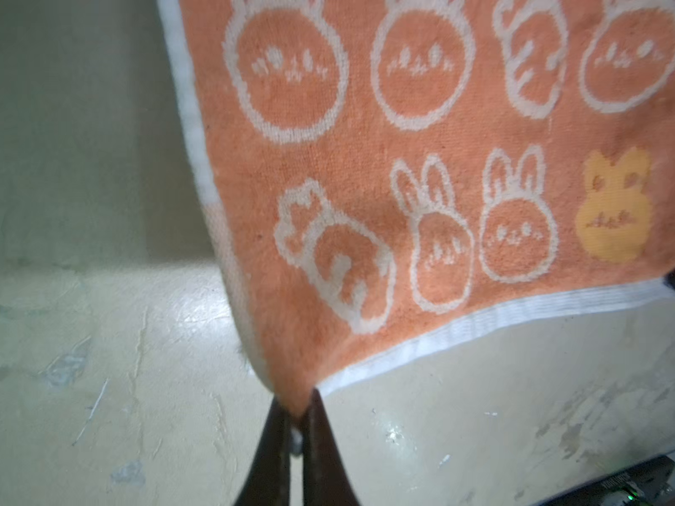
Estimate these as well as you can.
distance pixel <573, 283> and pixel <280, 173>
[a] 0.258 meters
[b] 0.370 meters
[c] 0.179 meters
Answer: [c]
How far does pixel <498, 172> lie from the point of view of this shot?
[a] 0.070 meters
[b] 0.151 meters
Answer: [b]
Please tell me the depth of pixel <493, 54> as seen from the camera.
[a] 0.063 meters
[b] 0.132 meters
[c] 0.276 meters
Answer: [b]
